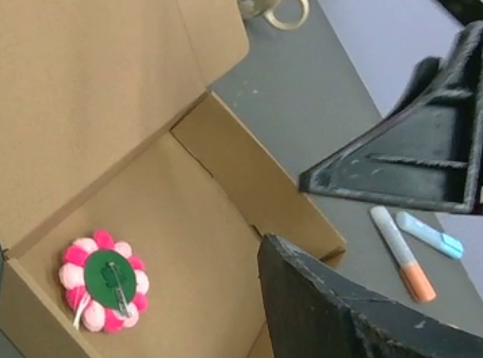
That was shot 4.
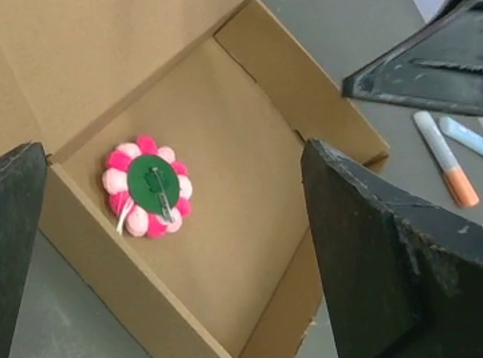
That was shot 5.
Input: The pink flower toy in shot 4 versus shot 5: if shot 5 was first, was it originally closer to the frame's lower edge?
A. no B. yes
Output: A. no
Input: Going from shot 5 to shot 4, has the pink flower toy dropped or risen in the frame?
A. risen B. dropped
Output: B. dropped
